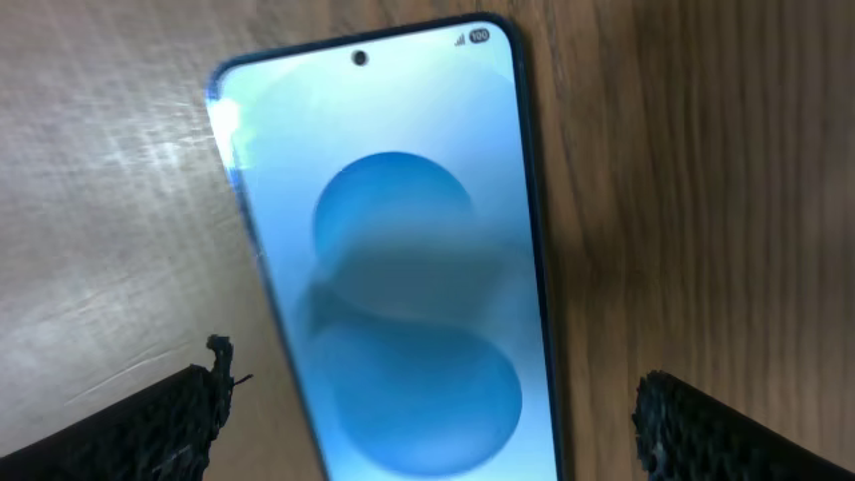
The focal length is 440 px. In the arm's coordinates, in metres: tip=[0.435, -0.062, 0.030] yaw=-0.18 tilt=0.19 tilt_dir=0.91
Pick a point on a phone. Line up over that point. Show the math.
Phone: at (400, 254)
Where the gripper would land: (418, 327)
Gap right in the picture ≈ -0.005 m
Gap up in the picture ≈ 0.022 m
Picture right, in the arm's axes = (cos(yaw), sin(yaw)) = (cos(-0.18), sin(-0.18)) = (0.984, -0.179)
Picture up, in the arm's axes = (-sin(yaw), cos(yaw)) = (0.179, 0.984)
Move = gap right · picture right + gap up · picture up = -0.005 · (0.984, -0.179) + 0.022 · (0.179, 0.984) = (-0.001, 0.023) m
Goal = tip + move = (0.435, -0.062) + (-0.001, 0.023) = (0.434, -0.039) m
Length of the move = √((-0.001)² + 0.023²) = 0.023 m
Lined up before the move (within 0.02 m)? 0.023 ≥ 0.02, so no
